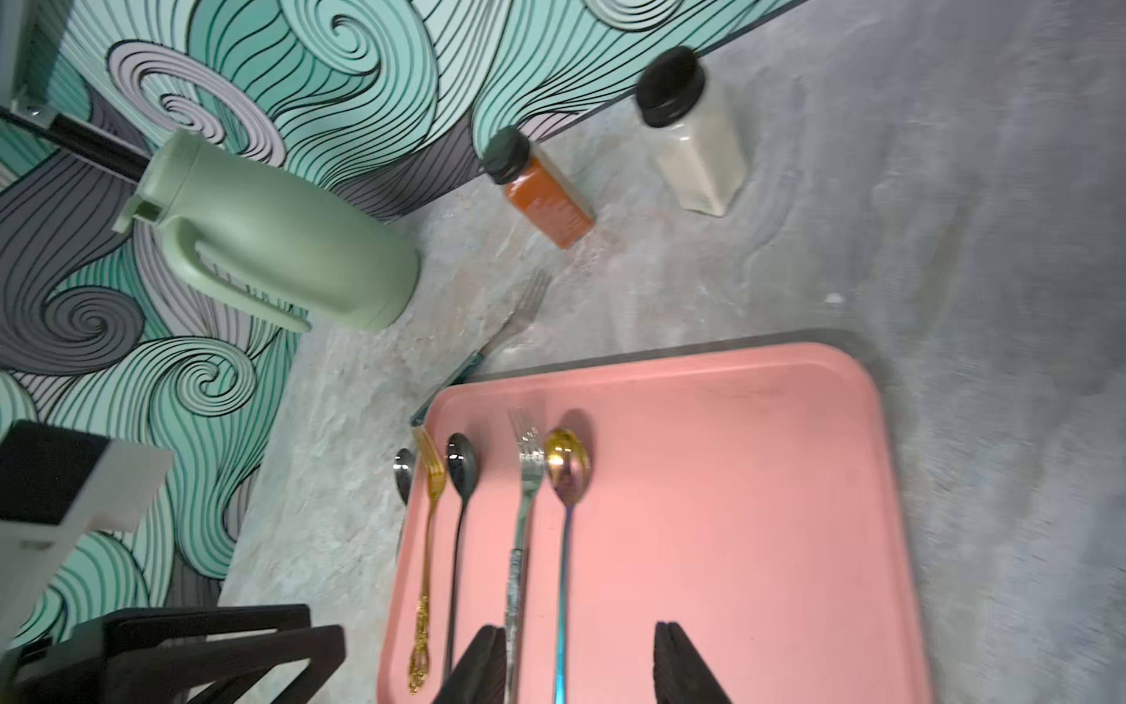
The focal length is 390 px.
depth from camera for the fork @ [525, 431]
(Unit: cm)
About 32.9 centimetres.
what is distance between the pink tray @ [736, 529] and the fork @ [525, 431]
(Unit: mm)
About 170 millimetres.
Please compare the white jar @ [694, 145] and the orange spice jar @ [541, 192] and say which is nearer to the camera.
The white jar.
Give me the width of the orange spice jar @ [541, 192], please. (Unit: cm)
About 4.5 centimetres.
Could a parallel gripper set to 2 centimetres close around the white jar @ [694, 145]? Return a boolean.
False
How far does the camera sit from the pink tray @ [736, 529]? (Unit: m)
About 0.231 metres.
